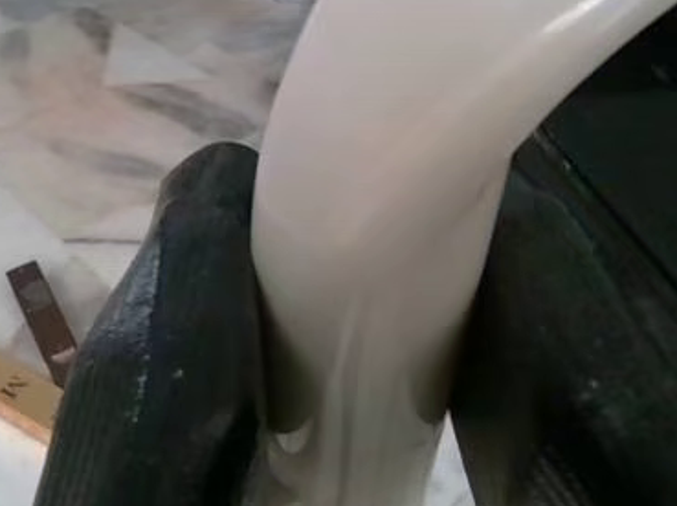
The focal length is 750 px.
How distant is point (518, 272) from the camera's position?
0.231ft

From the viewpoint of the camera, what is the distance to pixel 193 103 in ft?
4.144

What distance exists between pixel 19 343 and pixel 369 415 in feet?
2.991

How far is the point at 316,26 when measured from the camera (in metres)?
0.062

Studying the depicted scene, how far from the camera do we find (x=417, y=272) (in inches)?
2.49

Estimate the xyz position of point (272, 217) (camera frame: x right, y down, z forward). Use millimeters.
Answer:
(-6, -3, 65)

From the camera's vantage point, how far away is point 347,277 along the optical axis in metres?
0.062

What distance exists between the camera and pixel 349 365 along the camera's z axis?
0.070m

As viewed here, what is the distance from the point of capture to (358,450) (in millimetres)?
80

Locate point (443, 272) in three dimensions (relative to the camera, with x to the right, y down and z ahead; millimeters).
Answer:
(9, 1, 64)

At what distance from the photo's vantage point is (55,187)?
108.1cm

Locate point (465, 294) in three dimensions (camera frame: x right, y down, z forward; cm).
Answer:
(1.1, 0.3, 6.9)

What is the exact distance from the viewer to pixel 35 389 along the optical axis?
0.812 meters
